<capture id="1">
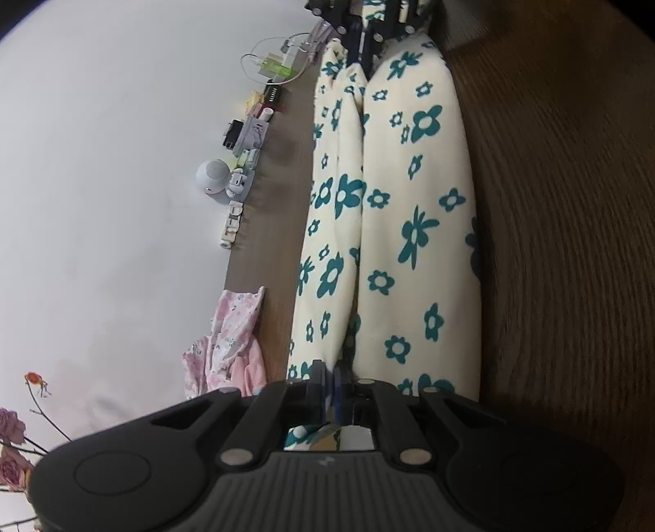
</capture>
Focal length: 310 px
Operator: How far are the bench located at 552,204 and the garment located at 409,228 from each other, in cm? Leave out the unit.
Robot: 7.1
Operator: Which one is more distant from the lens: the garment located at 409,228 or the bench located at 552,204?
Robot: garment
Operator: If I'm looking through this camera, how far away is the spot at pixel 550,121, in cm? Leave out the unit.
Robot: 8.9
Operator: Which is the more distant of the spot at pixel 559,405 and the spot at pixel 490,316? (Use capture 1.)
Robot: spot at pixel 490,316
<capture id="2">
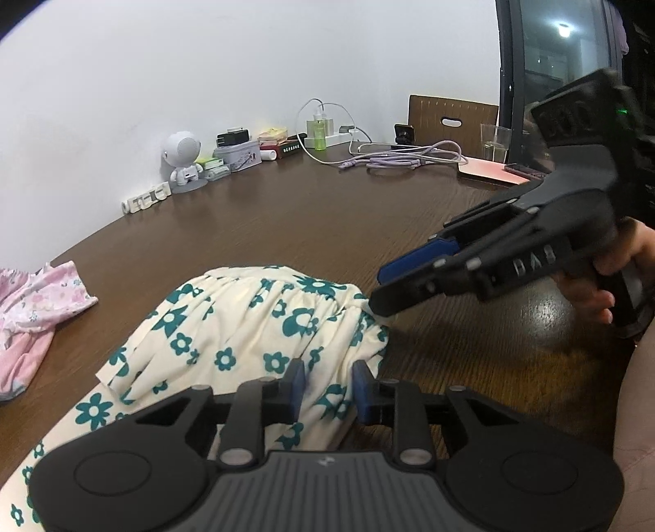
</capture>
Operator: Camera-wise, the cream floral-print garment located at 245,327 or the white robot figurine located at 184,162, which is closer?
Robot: cream floral-print garment
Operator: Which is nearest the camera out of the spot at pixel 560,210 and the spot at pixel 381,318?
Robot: spot at pixel 560,210
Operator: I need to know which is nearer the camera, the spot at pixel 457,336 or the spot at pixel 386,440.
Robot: spot at pixel 386,440
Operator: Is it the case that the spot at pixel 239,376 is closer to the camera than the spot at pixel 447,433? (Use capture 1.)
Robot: no
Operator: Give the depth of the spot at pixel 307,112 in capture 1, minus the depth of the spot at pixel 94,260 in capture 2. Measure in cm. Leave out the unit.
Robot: 6.3
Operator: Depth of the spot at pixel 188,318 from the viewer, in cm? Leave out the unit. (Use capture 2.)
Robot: 17.8
